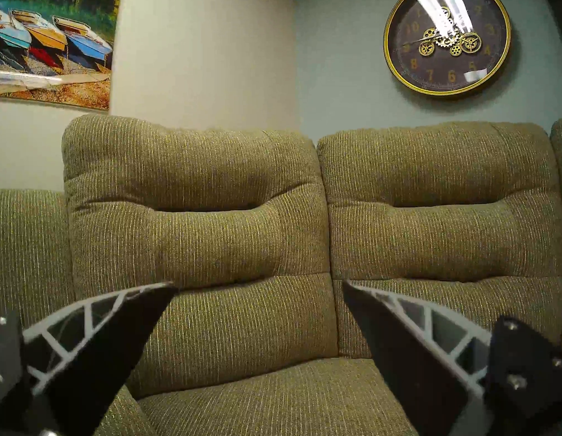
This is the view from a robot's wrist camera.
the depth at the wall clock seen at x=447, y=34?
about 107.8 cm

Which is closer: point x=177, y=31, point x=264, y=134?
point x=264, y=134

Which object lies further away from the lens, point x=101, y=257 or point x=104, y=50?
point x=104, y=50

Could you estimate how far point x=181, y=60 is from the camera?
about 113.3 cm

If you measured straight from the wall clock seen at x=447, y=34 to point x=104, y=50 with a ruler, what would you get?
about 145.5 cm

